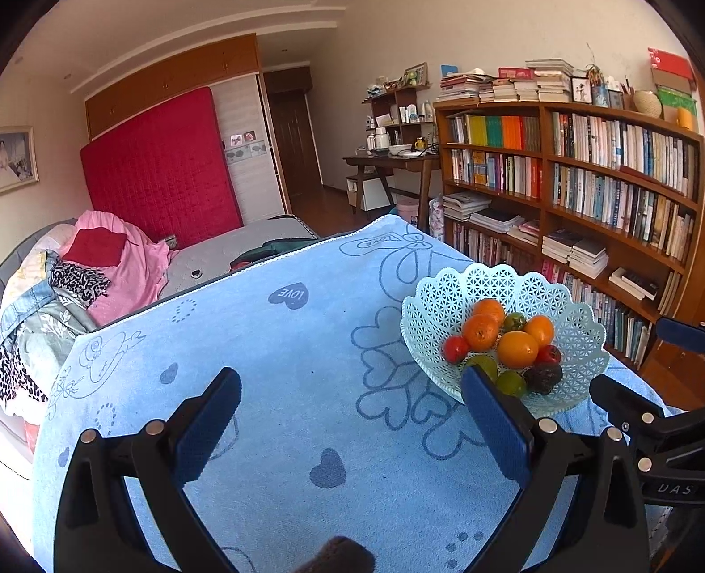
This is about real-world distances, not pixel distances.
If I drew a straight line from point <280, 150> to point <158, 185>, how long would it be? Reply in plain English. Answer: distance from point <280, 150> to point <158, 185> is roughly 3.02 meters
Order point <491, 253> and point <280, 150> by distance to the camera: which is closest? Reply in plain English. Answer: Comparing how far point <491, 253> and point <280, 150> are from the camera, the nearer is point <491, 253>.
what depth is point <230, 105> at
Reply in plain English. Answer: In this image, the depth of point <230, 105> is roughly 2.52 meters.
